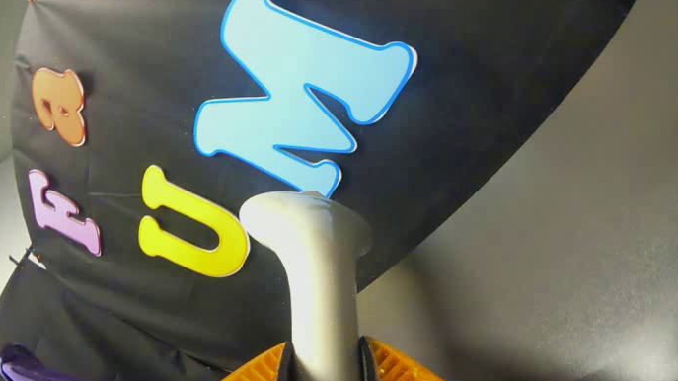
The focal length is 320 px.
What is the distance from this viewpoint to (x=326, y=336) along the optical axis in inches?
4.65

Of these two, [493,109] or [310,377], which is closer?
[310,377]

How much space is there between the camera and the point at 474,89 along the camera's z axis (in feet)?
1.442

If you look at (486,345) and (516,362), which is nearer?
(516,362)

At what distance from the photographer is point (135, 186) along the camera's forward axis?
660 millimetres

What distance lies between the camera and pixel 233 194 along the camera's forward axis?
63.8 cm

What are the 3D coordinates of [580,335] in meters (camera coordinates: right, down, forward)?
(0.104, 0.068, 0.095)

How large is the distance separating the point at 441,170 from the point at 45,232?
1259mm

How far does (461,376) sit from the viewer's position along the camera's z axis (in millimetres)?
143

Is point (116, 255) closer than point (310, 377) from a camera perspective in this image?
No

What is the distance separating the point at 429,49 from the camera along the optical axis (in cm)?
41.8

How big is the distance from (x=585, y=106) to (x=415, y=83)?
0.339 metres

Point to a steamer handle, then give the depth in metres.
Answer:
[321, 299], 0.132 metres

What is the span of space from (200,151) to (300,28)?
0.331 m

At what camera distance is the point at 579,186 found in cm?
13.2

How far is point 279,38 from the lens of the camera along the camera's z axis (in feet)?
1.445

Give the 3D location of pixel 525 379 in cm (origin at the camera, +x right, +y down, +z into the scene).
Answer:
(8.9, 9.9, 10.7)

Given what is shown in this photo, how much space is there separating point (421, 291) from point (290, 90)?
40.8 centimetres
